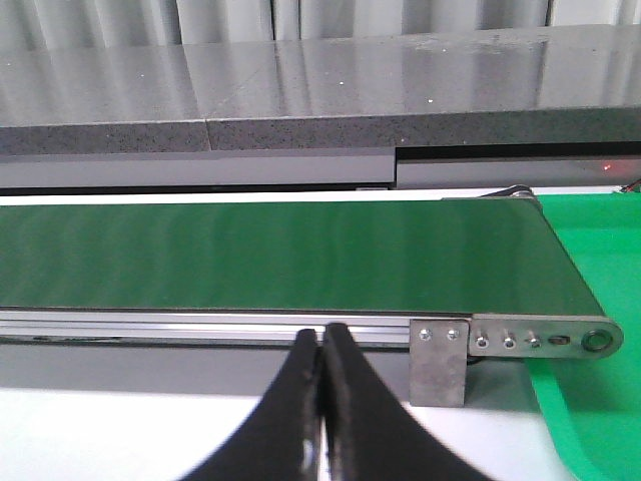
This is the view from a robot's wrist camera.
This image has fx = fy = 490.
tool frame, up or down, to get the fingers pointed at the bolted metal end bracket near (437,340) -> down
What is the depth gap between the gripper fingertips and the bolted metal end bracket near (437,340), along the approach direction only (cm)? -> 15.1
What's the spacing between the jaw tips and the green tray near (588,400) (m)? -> 0.264
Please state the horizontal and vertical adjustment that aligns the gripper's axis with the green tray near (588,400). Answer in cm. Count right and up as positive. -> (16.4, -13.7)
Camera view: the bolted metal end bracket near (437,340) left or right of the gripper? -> right
